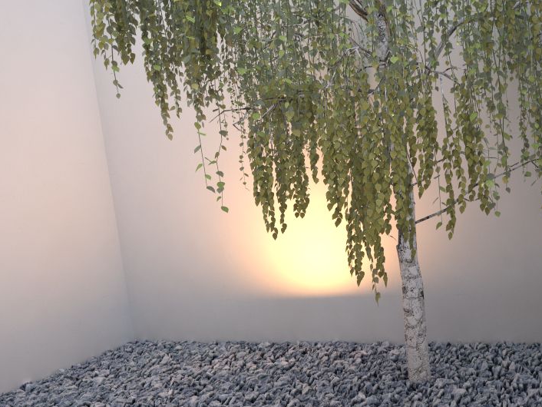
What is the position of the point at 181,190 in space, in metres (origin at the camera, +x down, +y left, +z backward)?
(-0.08, 0.55, -4.46)

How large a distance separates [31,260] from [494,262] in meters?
2.71

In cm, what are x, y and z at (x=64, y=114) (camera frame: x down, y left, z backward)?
(-55, 124, -456)

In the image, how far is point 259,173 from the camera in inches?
91.2

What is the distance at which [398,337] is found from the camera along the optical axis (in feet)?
12.1

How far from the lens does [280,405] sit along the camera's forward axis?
3054 mm

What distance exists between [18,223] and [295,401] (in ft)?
6.89

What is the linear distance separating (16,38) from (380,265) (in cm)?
314

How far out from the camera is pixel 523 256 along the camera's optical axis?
321 cm

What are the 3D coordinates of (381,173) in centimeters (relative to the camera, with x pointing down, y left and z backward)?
(-9, -32, -191)

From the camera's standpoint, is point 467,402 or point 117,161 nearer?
point 467,402

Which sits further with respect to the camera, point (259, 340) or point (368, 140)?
point (259, 340)

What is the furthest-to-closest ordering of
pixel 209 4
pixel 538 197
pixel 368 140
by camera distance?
1. pixel 538 197
2. pixel 209 4
3. pixel 368 140

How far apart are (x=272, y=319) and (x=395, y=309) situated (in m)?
0.86

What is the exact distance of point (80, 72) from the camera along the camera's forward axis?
4672 mm

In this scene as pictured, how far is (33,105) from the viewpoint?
14.4 ft

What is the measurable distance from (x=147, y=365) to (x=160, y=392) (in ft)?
1.94

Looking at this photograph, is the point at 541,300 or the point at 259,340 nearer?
the point at 541,300

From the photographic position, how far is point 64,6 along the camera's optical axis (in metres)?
4.61

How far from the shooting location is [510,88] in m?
3.17

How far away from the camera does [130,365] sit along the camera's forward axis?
4.23 m

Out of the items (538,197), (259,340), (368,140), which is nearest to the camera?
(368,140)

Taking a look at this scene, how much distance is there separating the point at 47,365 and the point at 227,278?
1124 mm
